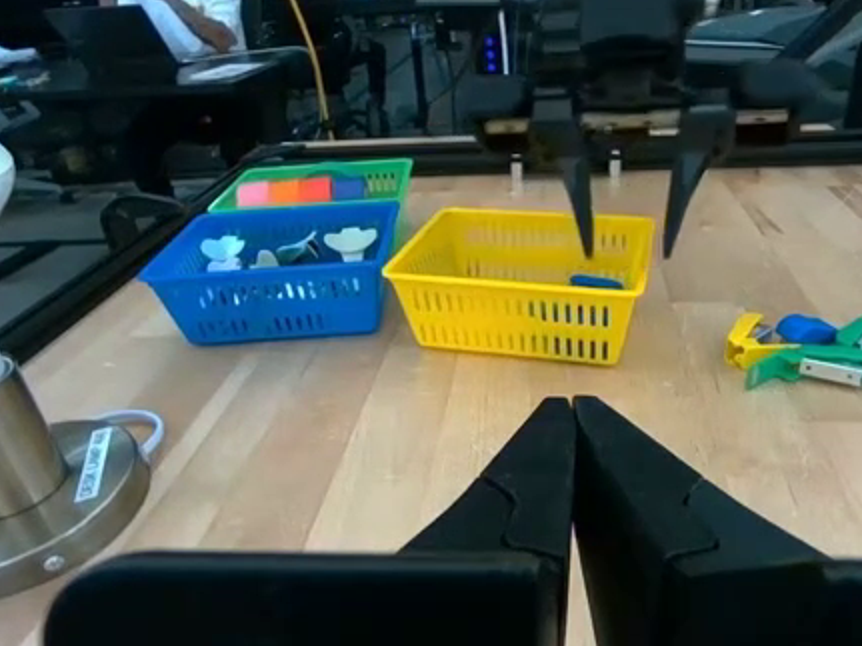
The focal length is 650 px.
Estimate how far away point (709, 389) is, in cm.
35.6
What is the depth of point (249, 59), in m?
2.196
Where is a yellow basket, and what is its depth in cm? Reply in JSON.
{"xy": [515, 289], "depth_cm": 35.8}
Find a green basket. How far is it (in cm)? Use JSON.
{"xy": [373, 173], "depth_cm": 58.6}
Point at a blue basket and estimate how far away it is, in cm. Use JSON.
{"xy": [321, 299], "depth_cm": 40.8}
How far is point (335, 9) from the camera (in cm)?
265.2
